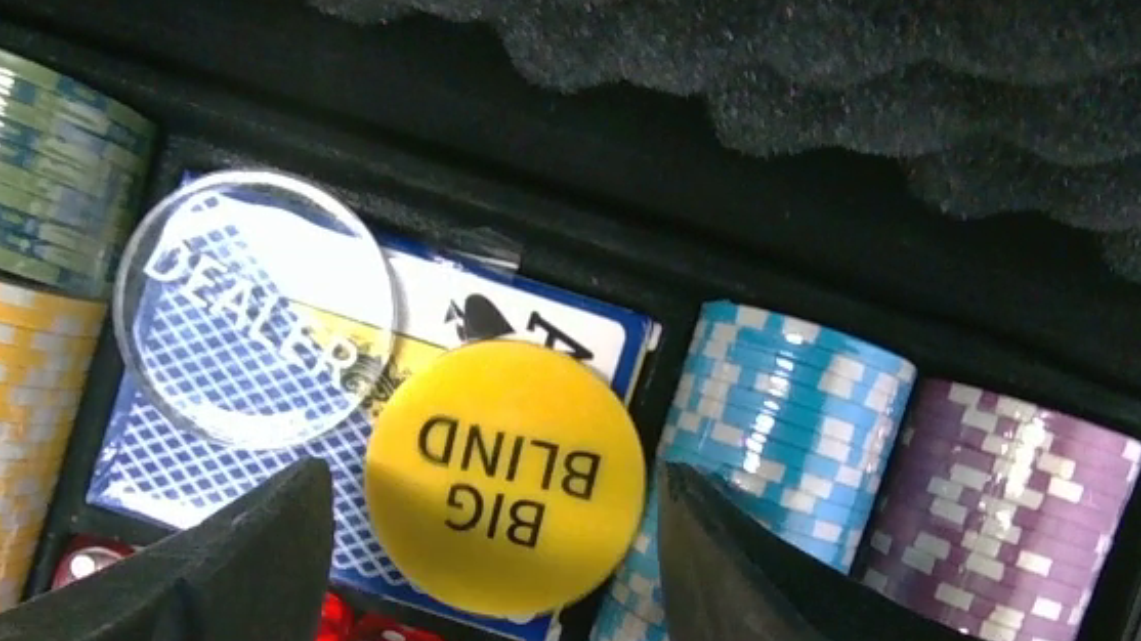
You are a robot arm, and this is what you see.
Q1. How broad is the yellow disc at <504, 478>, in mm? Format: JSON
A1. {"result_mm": 49}

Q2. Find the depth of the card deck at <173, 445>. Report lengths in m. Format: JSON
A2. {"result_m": 0.164}

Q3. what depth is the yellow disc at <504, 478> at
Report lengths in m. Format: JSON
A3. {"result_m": 0.155}

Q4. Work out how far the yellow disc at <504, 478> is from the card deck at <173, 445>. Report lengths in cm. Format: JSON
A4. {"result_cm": 6.2}

